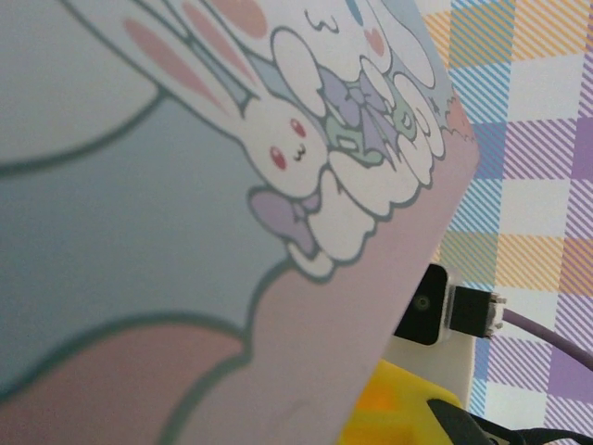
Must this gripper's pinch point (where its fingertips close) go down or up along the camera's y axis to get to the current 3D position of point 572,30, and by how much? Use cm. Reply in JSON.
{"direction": "up", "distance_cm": 30.7}

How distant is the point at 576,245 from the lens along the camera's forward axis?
0.543 m

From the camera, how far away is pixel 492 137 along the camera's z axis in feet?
1.872

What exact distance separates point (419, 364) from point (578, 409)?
594mm

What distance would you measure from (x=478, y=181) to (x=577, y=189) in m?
0.133

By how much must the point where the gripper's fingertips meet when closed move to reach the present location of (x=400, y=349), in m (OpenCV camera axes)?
(0.058, 0.033, 0.102)

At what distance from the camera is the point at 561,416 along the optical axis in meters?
0.590

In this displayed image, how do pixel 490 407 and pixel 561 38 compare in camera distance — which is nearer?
pixel 561 38

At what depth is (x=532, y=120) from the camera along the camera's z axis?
54.4 centimetres

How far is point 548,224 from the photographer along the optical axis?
1.820 ft

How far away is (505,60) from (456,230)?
27.2cm

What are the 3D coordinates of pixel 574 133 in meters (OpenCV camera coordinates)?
(0.412, -0.130, 0.523)

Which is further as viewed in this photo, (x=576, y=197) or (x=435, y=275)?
(x=576, y=197)

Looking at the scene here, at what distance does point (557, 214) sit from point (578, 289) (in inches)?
4.72

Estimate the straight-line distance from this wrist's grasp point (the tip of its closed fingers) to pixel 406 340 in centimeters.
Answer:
12.1

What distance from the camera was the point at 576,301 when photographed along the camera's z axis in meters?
0.554

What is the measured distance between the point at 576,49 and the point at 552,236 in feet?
0.885

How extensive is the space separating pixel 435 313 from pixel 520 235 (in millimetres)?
489

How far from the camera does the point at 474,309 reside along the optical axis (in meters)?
0.179

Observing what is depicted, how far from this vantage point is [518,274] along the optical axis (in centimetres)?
58.4

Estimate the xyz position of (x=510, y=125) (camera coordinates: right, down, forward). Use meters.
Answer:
(0.340, -0.152, 0.557)

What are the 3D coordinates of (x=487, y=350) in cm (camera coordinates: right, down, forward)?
(34.0, 22.0, 62.3)

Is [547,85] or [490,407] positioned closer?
[547,85]

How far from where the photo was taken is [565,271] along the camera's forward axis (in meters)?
0.554

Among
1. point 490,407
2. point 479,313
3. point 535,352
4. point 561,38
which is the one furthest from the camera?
point 490,407

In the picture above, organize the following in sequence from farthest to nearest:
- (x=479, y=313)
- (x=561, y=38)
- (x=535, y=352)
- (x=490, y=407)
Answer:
1. (x=490, y=407)
2. (x=535, y=352)
3. (x=561, y=38)
4. (x=479, y=313)
